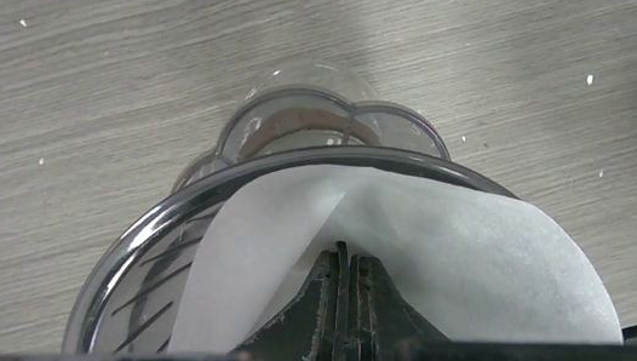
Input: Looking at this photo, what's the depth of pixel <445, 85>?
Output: I'd say 29.4 centimeters.
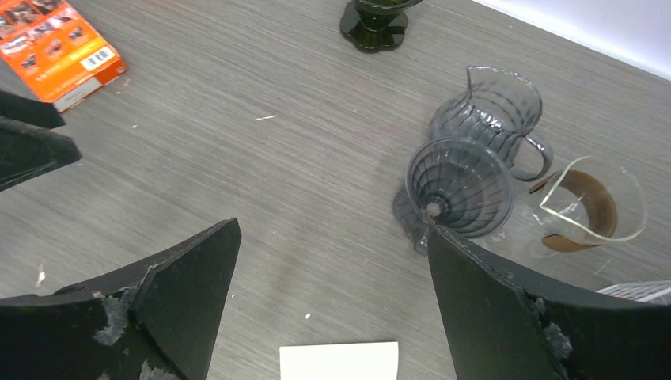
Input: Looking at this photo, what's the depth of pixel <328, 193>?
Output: I'd say 40.1 centimeters.
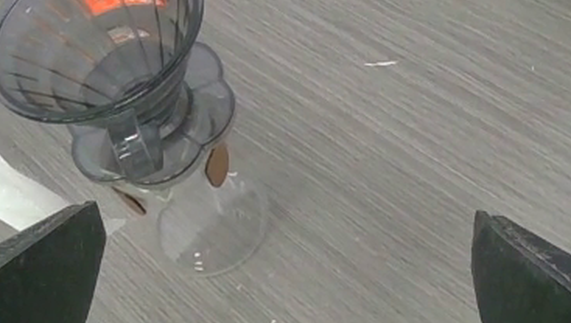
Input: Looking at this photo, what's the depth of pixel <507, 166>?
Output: I'd say 46.2 centimeters.
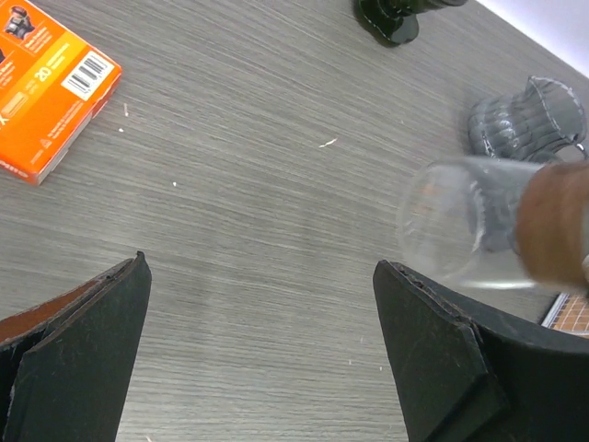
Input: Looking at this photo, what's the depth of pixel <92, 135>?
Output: I'd say 28.1 centimeters.
